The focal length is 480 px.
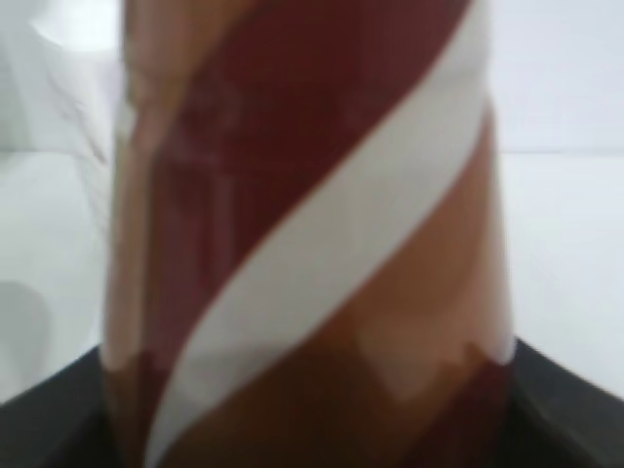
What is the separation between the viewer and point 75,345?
0.712 ft

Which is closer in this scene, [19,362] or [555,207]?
[19,362]

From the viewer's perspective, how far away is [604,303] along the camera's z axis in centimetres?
23.3

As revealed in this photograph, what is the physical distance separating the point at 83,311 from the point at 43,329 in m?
0.018

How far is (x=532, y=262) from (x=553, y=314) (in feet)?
0.121

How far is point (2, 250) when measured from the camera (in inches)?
10.67

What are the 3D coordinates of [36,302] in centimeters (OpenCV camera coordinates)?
(-13.7, 4.3, 23.8)

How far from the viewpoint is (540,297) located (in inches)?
9.35

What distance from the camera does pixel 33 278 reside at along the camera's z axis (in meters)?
0.253

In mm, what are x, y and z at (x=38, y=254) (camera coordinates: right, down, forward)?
(-153, 22, 268)

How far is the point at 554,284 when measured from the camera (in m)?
0.245

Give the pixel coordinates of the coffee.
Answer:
(312, 245)

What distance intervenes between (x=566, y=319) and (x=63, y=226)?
27.9 centimetres

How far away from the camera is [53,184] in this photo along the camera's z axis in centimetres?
32.5

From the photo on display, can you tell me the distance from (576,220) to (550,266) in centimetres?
4.8

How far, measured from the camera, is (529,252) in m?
0.264

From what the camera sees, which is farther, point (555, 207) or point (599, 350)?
point (555, 207)
